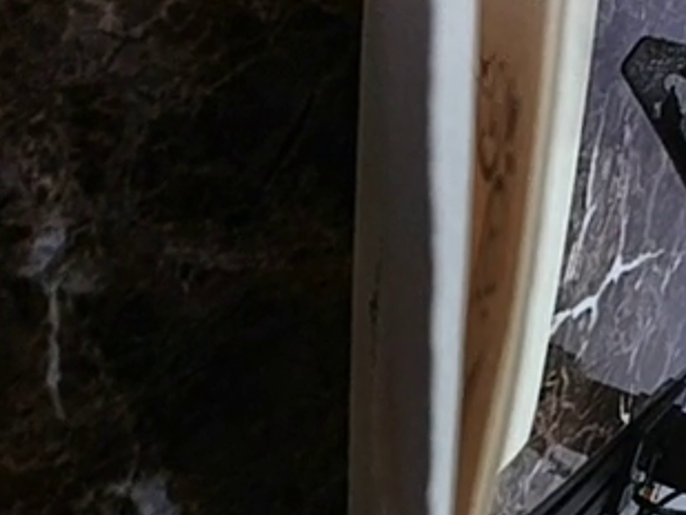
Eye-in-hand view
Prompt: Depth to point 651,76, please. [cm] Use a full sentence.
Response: The depth of point 651,76 is 22.5cm.

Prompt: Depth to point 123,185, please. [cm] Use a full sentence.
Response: The depth of point 123,185 is 9.7cm.

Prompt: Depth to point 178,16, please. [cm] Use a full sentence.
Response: The depth of point 178,16 is 9.6cm.

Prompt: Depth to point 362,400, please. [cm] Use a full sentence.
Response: The depth of point 362,400 is 15.8cm.

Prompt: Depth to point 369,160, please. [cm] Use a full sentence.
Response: The depth of point 369,160 is 13.8cm.

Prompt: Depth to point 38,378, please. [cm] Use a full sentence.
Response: The depth of point 38,378 is 9.3cm.

